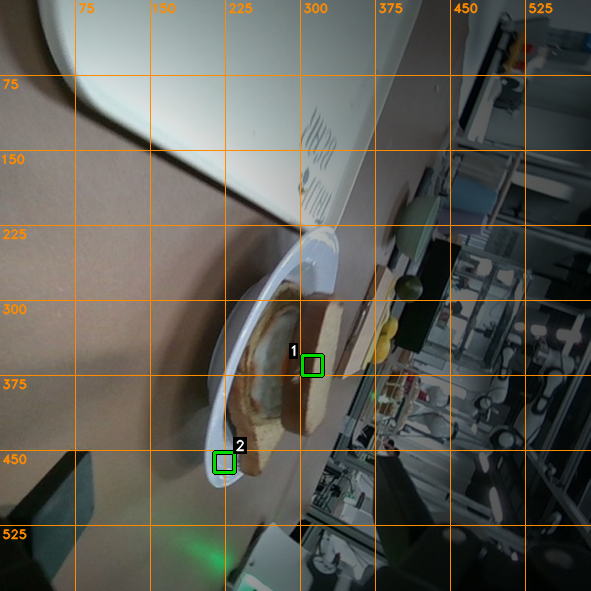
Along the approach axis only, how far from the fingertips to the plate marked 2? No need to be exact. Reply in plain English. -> Along the tool axis, the plate marked 2 sits beyond the tool tip by 19 centimeters.
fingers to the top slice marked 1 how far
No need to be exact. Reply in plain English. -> Measured at the fingertips, my distance to the top slice marked 1 is 17 centimeters.
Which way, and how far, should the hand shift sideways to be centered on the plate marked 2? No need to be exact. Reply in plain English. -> Centering the tool tip on the plate marked 2 calls for a sideways translation of 2 centimeters to the left.
